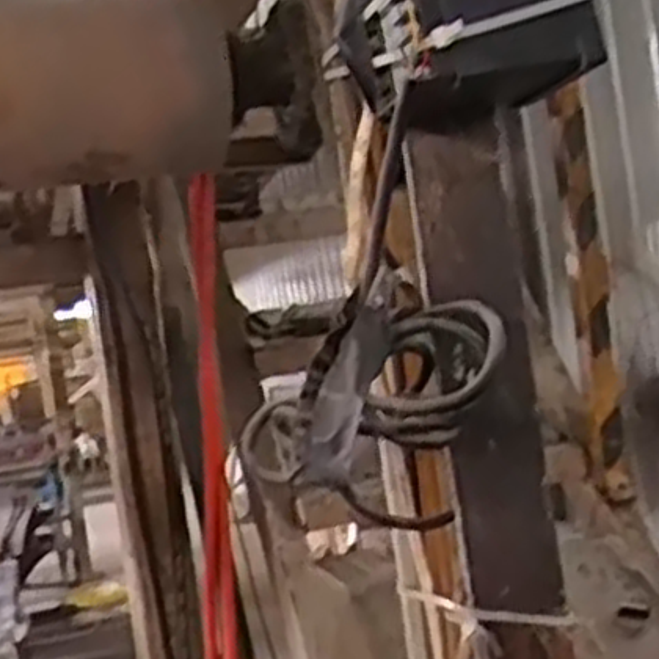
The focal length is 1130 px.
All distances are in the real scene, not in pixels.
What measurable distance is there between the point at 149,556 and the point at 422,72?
1500 mm

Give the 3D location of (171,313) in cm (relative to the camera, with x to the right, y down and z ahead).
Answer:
(-24.7, -2.6, 176.5)

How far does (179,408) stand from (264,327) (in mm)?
206

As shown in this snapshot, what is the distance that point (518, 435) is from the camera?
18.99 inches

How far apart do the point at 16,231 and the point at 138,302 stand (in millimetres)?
304

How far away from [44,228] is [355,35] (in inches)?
60.43

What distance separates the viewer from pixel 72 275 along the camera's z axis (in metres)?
1.947

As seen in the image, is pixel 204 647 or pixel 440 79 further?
pixel 204 647

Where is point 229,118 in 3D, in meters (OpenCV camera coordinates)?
(-0.052, -0.110, 0.588)

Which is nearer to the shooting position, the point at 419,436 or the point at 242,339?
the point at 419,436

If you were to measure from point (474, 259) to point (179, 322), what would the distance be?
1.287 m

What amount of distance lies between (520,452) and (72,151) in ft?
0.862

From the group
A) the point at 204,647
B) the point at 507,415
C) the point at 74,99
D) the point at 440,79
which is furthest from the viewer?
the point at 204,647

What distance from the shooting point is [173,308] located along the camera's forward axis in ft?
5.793

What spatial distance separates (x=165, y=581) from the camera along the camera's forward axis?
1.797 metres

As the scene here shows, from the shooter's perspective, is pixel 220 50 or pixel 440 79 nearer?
pixel 440 79

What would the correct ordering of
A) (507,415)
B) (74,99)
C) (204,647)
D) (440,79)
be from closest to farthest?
1. (440,79)
2. (507,415)
3. (74,99)
4. (204,647)

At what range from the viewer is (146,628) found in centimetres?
182.4

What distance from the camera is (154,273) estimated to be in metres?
1.748

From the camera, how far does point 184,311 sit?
1.755 m

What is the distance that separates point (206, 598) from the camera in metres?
1.681

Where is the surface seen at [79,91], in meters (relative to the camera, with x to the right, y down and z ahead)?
(-0.122, -0.116, 0.550)

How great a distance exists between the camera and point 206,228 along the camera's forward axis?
62.54 inches
